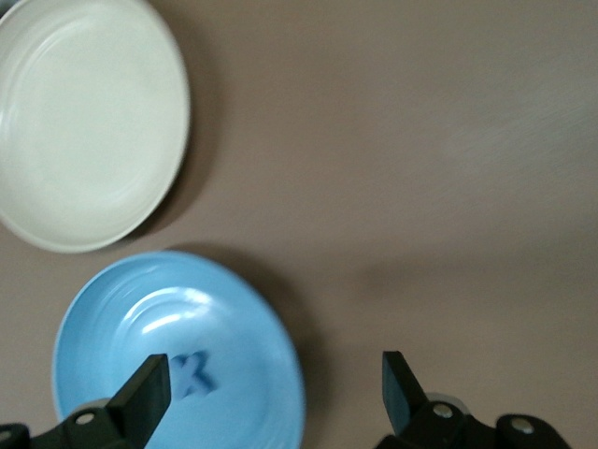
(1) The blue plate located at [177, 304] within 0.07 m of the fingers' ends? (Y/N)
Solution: N
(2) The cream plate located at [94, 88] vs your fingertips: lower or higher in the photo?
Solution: higher
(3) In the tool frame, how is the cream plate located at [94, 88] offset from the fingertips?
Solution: 0.150 m left / 0.153 m up / 0.138 m forward
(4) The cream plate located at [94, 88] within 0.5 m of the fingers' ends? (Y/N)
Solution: Y
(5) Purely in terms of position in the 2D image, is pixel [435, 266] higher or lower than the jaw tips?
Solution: higher
